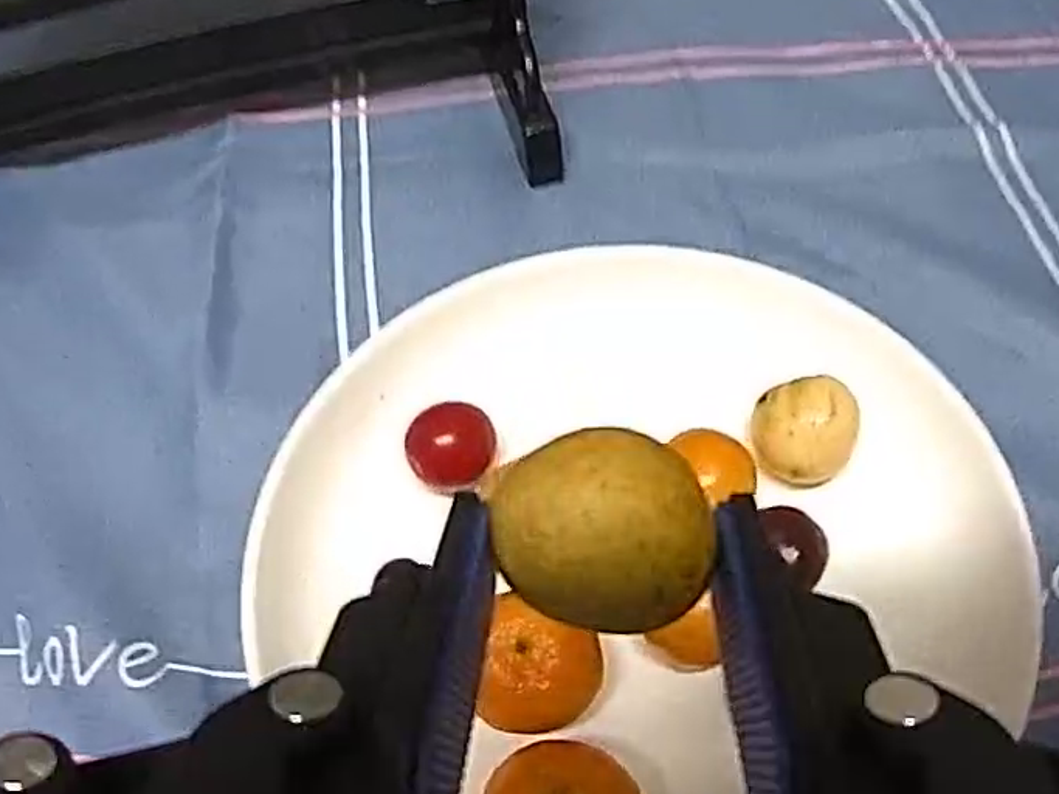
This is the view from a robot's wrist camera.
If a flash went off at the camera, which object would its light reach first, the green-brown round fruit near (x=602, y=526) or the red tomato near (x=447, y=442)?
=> the green-brown round fruit
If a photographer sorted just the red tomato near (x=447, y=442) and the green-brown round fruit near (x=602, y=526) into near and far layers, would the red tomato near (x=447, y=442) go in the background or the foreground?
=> the background
